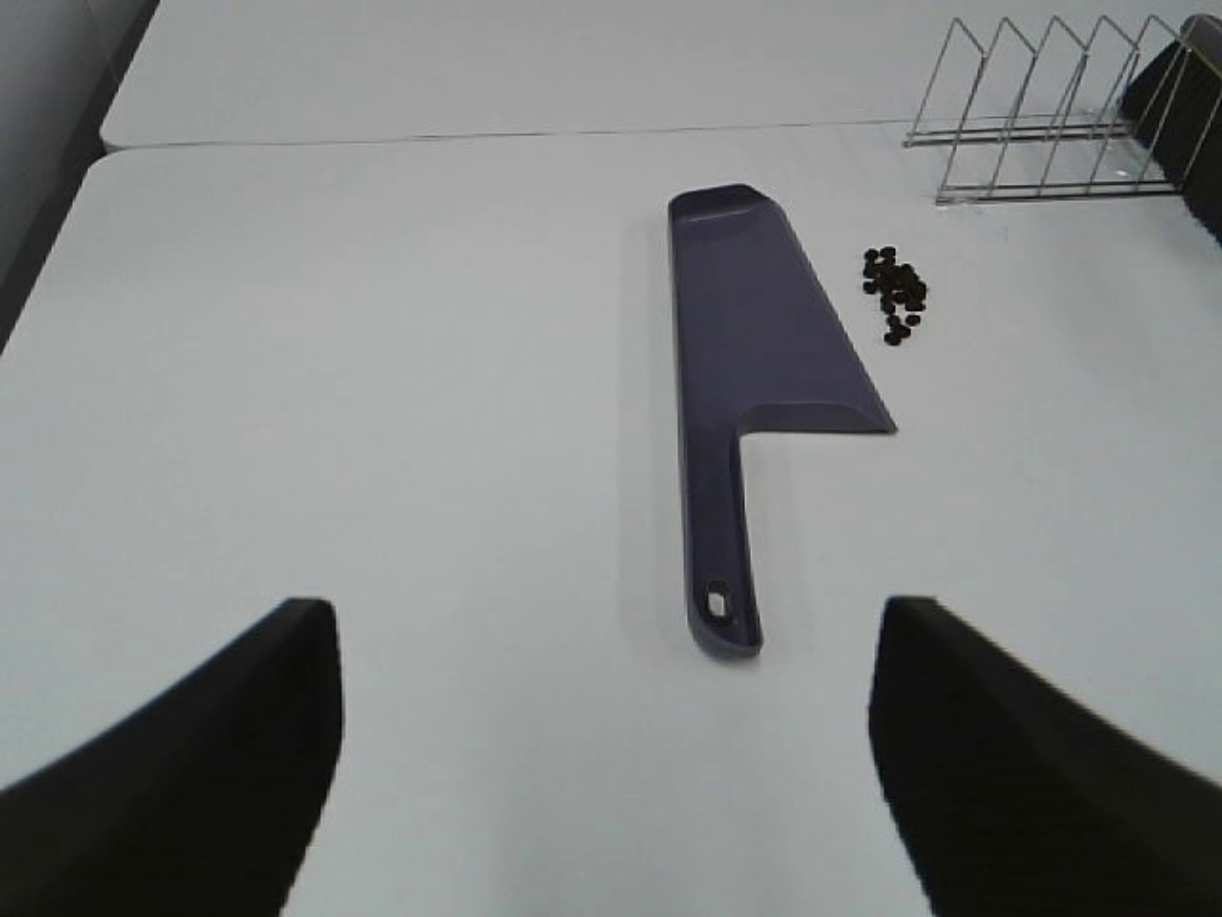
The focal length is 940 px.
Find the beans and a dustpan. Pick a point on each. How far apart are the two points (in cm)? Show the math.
Beans: at (894, 298), depth ~ 53.5 cm
Dustpan: at (757, 363), depth ~ 50.0 cm
Offset across the image ~ 9.1 cm
Depth offset = 53.5 - 50.0 = 3.5 cm
Distance = sqrt(offset across the image**2 + depth offset**2) = sqrt(9.1**2 + 3.5**2) = 9.7 cm
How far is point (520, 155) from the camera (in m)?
0.630
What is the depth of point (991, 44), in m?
0.678
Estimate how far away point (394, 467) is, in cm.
45.4
